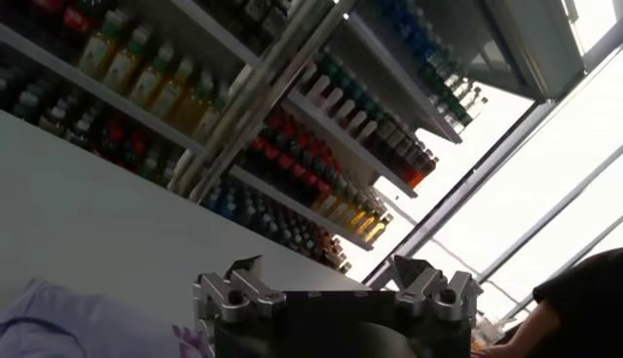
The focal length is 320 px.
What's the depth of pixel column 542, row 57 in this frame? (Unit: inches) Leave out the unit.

49

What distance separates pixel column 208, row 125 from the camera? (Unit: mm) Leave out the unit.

1110

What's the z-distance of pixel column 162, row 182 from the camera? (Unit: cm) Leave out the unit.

116

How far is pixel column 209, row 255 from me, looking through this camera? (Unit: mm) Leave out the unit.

561

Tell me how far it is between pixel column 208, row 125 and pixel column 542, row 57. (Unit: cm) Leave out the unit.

130

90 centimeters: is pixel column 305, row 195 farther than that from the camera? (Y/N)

Y.

